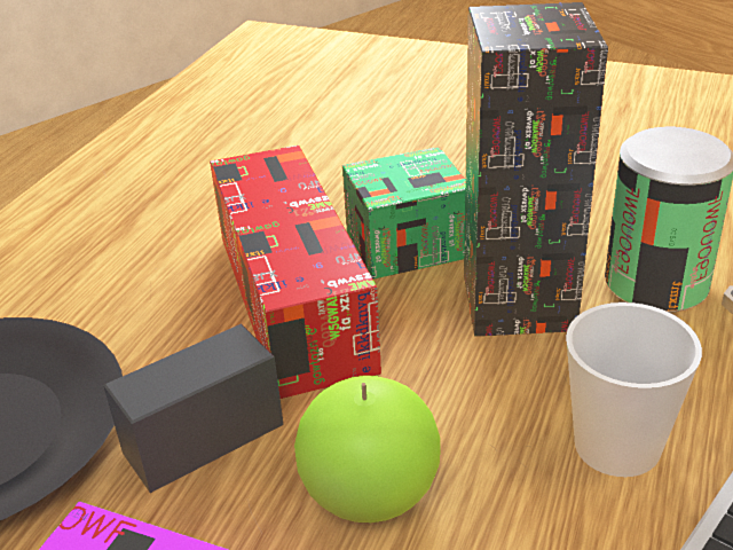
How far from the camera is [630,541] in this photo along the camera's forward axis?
500mm

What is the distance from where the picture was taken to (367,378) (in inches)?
20.16

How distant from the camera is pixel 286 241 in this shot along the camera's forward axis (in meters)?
0.619

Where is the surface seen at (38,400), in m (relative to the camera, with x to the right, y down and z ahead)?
(-0.208, 0.079, 0.607)

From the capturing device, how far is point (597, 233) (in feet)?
2.423

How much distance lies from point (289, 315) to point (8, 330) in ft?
0.695

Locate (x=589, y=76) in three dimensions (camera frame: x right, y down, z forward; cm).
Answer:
(12.6, -11.2, 53.3)

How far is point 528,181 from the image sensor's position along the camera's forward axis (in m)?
0.572

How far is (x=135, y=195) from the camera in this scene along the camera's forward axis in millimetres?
818

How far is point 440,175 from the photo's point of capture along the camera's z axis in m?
0.698

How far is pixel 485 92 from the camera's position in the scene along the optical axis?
537 mm

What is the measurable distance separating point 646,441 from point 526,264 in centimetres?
14.5

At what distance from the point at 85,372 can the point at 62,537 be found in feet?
0.523

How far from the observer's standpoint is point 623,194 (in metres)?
0.624

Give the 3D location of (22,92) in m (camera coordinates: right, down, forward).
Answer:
(-0.997, -0.530, 2.779)

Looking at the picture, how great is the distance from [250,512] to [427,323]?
194 millimetres

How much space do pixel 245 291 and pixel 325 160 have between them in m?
0.233

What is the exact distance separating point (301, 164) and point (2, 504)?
1.023 feet
